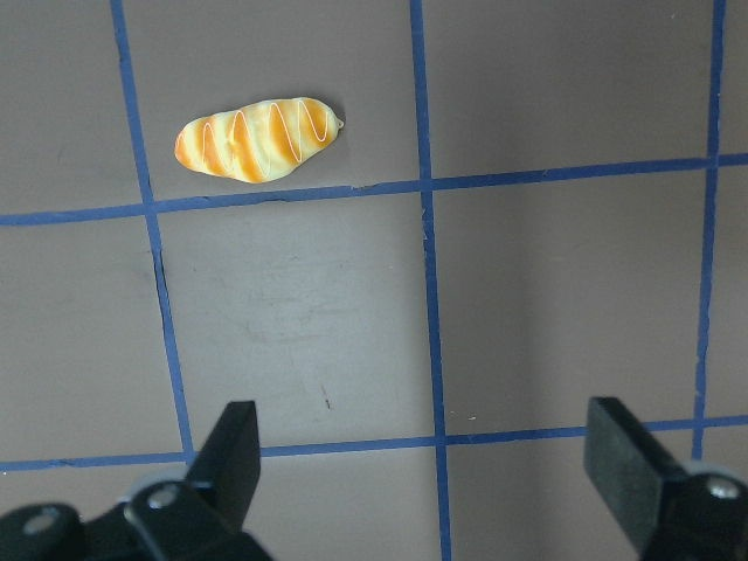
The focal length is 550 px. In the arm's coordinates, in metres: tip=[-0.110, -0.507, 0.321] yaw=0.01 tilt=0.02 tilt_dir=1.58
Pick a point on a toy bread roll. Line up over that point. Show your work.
Toy bread roll: at (255, 143)
Going straight down, the gripper lands at: (405, 253)
Offset right in the image ≈ -0.116 m
Offset up in the image ≈ 0.094 m
Image right, in the arm's axes = (cos(yaw), sin(yaw)) = (cos(0.01), sin(0.01)) = (1.000, 0.010)
Image up, in the arm's axes = (-sin(yaw), cos(yaw)) = (-0.010, 1.000)
Move = offset right · image right + offset up · image up = -0.116 · (1.000, 0.010) + 0.094 · (-0.010, 1.000) = (-0.117, 0.093) m
New position = tip + move = (-0.110, -0.507) + (-0.117, 0.093) = (-0.227, -0.414) m
Distance to move = √((-0.117)² + 0.093²) = 0.149 m
Lined up already (within 0.02 m)? 0.149 ≥ 0.02, so no
